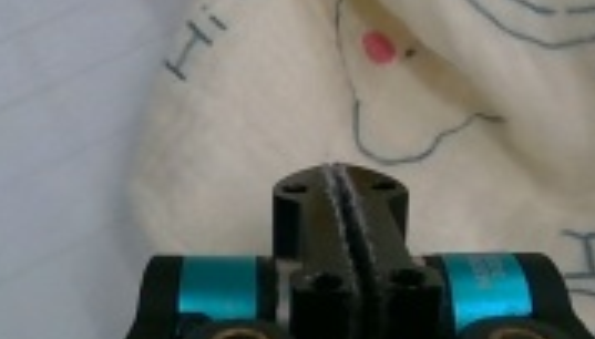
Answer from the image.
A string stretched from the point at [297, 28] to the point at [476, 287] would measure 75mm.
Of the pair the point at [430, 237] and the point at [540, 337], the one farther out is the point at [430, 237].
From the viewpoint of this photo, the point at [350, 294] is 76mm away.
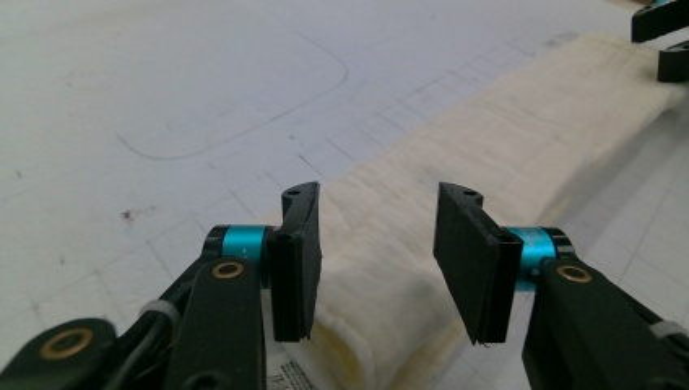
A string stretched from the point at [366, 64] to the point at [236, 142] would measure 116mm.
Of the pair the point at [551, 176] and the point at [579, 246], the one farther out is the point at [579, 246].
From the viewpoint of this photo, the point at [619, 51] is 249mm away.
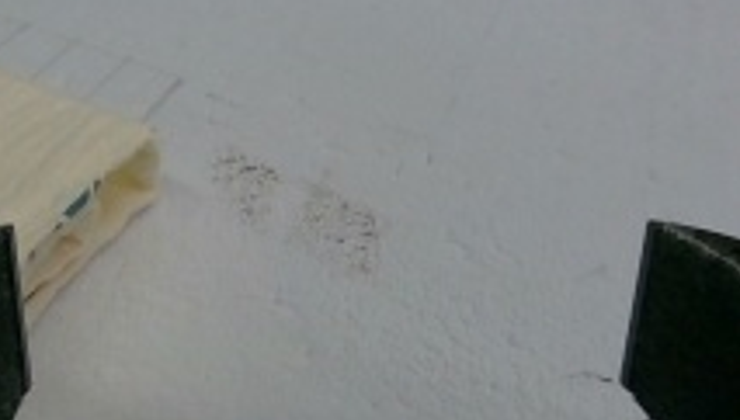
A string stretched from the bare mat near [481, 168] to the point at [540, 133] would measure 25mm.
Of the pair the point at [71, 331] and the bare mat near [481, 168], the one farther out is the bare mat near [481, 168].
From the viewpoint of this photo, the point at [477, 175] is 212mm away.
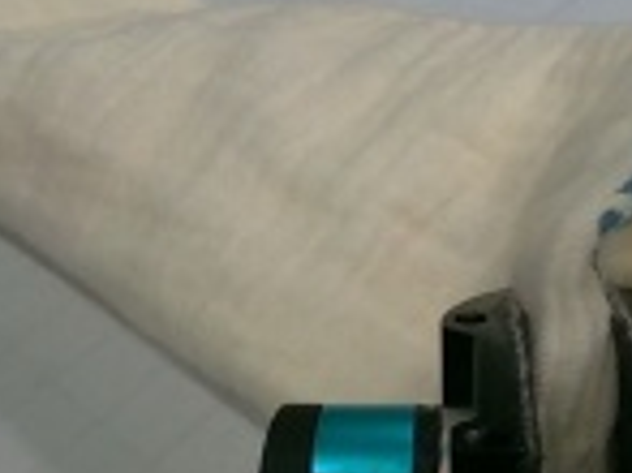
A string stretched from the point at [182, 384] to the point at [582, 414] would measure 134mm.
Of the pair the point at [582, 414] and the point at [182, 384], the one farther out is the point at [182, 384].
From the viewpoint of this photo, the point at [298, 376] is 144mm away.
